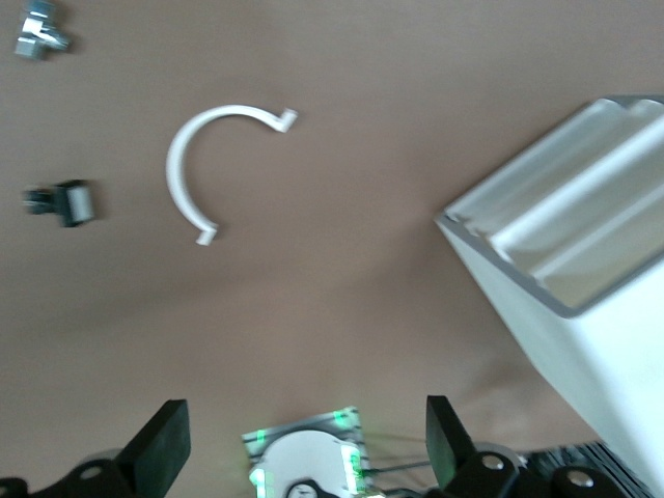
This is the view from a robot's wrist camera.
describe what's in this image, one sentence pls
A wrist-camera view of a brown surface with a curved white piece, two small fittings on the left, an open white container on the right, and black gripper fingers at the bottom edge.
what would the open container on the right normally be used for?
holding or storing items
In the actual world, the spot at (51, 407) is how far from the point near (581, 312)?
The distance is about 26.8 in.
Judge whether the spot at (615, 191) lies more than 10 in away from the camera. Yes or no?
yes
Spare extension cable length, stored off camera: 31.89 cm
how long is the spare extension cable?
31.89 cm
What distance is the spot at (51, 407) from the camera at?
Maybe 22.7 in.
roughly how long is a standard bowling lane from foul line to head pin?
It's about 18.3 m (60 ft) from the foul line to the head pin.
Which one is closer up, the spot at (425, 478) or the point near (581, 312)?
Looks like the point near (581, 312).
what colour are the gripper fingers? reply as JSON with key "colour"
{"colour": "black"}
